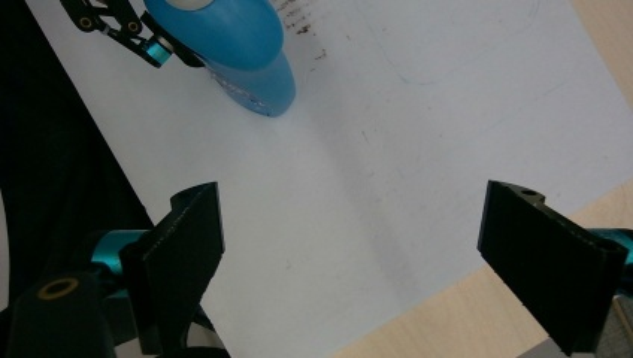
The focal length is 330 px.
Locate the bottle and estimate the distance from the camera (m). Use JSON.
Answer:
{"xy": [239, 51], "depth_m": 0.191}

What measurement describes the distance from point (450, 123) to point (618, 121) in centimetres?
18.5

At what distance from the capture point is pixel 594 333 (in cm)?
6.4

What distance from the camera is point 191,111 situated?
1.113ft

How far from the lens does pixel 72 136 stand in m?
0.35

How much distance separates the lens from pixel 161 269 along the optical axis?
6.6 cm

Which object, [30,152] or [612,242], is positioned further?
[30,152]

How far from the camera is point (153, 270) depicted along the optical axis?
6.3 cm

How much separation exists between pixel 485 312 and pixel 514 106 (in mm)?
223

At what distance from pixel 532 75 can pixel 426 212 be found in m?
0.19

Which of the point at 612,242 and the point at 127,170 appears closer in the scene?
the point at 612,242

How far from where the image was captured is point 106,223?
344 millimetres

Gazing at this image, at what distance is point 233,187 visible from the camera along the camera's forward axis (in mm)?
339

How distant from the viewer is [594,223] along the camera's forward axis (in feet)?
1.14

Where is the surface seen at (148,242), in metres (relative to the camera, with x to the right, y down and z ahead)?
(-0.034, 0.013, 0.066)

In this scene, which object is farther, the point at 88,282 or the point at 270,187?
the point at 270,187

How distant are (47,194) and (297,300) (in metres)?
0.28

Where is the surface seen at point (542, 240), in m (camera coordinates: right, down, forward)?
(0.053, 0.014, 0.075)
